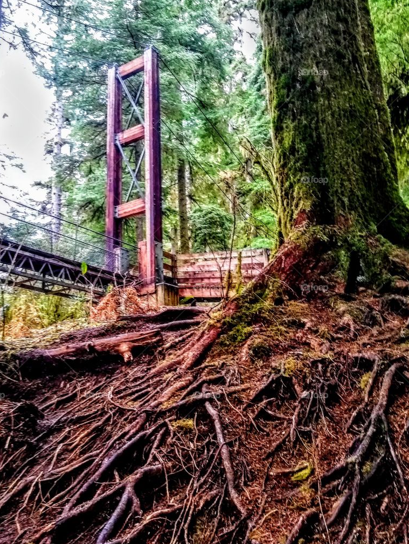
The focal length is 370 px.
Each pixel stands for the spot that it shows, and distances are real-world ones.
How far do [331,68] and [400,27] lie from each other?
300 cm

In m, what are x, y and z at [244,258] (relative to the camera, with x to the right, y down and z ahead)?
(1.15, -0.40, 10.59)

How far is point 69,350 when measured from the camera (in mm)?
2793

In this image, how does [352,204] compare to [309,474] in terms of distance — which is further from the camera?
[352,204]

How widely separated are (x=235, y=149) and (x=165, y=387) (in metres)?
13.7

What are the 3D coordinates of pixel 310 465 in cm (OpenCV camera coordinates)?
(43, 79, 155)

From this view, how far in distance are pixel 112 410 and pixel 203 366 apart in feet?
1.90

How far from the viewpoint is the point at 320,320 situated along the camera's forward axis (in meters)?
2.37

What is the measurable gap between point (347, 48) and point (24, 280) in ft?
25.0

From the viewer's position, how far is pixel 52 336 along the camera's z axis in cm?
323

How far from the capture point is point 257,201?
39.6 feet

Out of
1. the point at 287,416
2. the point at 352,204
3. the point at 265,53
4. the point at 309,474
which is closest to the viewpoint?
the point at 309,474

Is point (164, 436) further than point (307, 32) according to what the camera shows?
No

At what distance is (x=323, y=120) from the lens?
295cm

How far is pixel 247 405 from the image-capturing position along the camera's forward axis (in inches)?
75.8

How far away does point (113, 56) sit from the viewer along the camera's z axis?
41.7 ft

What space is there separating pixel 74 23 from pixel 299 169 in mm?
14111

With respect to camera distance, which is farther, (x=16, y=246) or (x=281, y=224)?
(x=16, y=246)

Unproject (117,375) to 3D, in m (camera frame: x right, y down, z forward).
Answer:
(-0.60, 0.72, 2.58)

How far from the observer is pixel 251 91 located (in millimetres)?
11342

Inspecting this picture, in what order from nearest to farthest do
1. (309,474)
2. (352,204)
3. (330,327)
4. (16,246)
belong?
1. (309,474)
2. (330,327)
3. (352,204)
4. (16,246)

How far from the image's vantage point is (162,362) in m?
2.49

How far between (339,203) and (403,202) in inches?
22.5
